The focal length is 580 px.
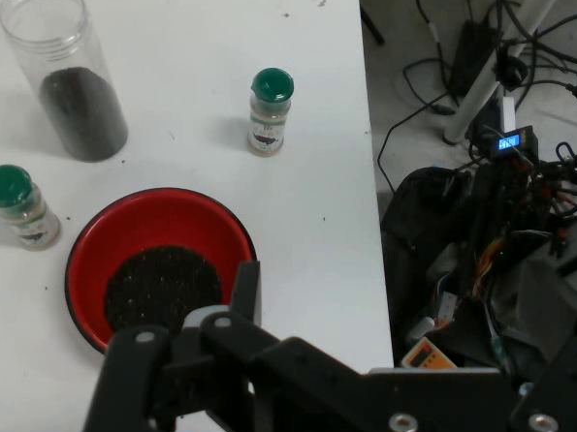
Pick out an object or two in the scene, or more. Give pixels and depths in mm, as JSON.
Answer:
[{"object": "bowl", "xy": [85, 258], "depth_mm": 497}, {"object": "jar", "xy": [65, 73], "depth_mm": 456}]

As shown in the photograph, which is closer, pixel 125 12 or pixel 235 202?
pixel 235 202

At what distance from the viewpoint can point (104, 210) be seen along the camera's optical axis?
504mm

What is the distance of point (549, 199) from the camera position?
2.659 ft

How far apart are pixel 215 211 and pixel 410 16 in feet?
3.373

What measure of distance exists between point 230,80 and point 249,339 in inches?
20.98

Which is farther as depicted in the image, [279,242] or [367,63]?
[367,63]

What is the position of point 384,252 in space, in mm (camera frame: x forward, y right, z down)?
(1045, 171, 65)

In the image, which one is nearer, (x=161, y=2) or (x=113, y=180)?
(x=113, y=180)

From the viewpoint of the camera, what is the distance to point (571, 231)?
2.203ft

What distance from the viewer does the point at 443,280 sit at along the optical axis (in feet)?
2.954

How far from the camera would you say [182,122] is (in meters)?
0.610

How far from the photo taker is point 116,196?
1.883ft

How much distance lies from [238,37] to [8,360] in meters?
0.400

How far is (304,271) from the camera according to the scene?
55.8cm

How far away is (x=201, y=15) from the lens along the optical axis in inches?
26.16

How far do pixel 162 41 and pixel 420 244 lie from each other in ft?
1.852

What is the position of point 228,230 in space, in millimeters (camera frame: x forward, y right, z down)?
(515, -53, 12)
